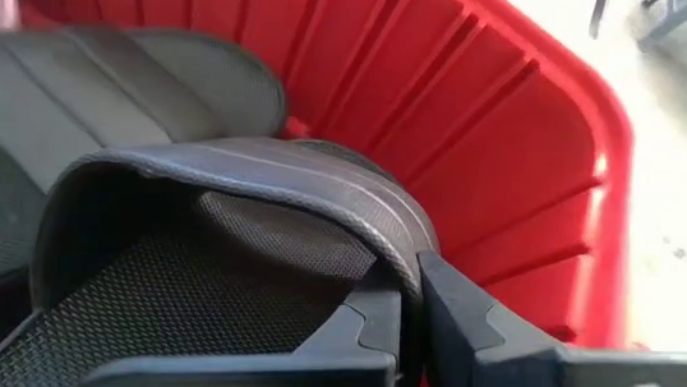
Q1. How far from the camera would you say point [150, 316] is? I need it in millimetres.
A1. 126

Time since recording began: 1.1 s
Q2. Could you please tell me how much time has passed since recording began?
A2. It has been 1.1 s since recording began.

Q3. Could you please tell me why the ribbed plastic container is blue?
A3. The ribbed plastic container is actually red, not blue.

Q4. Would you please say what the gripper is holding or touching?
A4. The edge of a dark grey, slipper-like item

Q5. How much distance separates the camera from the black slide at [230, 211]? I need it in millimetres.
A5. 149

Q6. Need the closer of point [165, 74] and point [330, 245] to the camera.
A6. point [330, 245]

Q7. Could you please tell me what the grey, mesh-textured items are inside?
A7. A red plastic container

